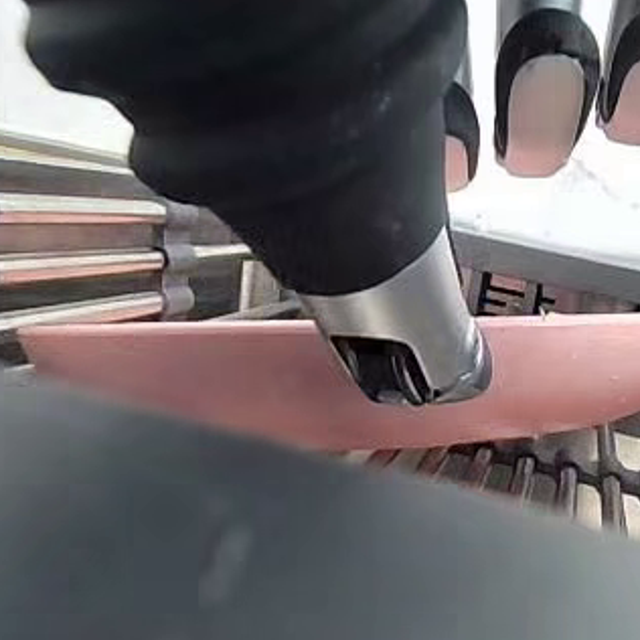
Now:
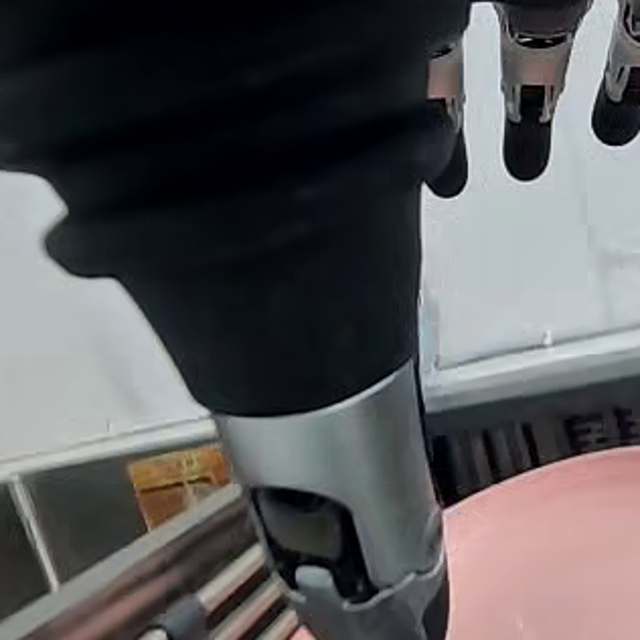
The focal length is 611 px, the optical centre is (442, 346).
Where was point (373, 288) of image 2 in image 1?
on the gripper
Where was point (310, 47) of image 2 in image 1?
on the gripper
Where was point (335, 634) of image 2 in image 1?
on the gripper
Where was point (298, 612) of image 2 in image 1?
on the gripper
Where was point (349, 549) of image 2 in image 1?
on the gripper
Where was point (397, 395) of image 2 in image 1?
on the gripper
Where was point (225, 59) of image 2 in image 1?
on the gripper
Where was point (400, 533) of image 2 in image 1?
on the gripper
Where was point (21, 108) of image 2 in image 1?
on the gripper
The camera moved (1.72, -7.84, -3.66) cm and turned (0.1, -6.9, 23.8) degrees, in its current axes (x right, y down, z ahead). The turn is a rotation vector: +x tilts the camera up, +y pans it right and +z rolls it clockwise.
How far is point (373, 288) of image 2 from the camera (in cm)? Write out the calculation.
Same point in image 1: it moves with the camera, so can't triangulate
Depth ≈ 5.6 cm
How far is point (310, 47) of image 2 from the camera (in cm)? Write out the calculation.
Same point in image 1: it moves with the camera, so can't triangulate
Depth ≈ 4.3 cm
